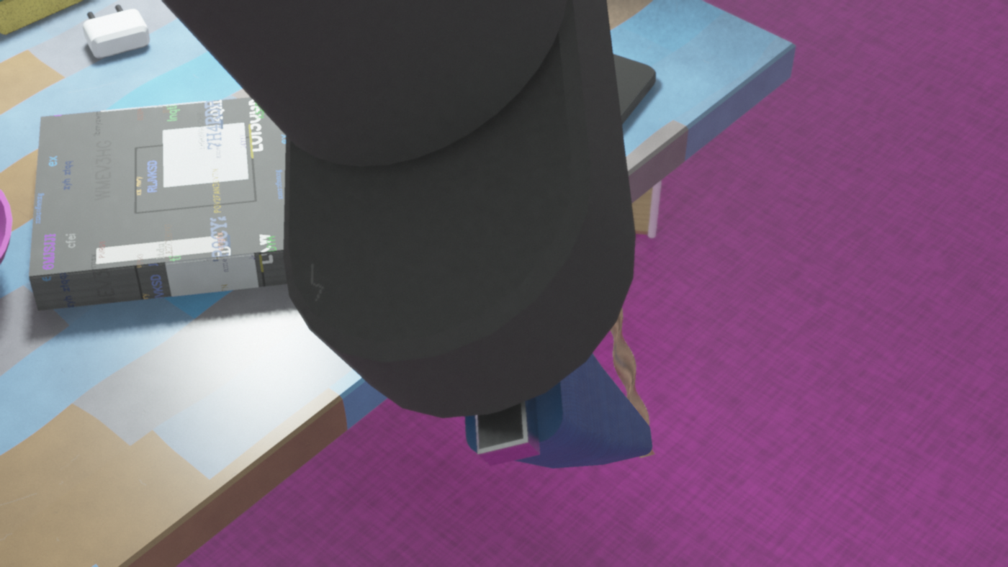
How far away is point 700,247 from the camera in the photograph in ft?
7.456

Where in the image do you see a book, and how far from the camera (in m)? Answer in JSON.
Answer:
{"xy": [157, 203], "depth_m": 0.872}

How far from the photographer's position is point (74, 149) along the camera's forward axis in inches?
35.64

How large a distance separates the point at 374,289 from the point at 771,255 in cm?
207.0

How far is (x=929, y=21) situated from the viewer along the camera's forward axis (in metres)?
2.689

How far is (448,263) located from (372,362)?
1.9cm

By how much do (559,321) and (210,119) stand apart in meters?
0.728

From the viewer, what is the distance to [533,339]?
0.752 feet

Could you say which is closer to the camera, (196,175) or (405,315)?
(405,315)

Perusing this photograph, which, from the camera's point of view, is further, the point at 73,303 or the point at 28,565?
the point at 73,303

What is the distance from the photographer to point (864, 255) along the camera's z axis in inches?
89.13

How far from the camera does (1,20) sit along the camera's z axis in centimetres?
101.8

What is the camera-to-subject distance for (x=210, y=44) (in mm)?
224

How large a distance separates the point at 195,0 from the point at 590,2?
75mm

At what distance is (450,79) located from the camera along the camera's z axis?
0.744 ft

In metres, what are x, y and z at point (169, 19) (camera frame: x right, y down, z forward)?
(-0.225, -0.178, 1.044)

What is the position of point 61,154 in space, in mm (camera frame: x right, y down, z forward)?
(-257, -75, 902)

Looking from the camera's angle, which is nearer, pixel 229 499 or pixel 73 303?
pixel 229 499
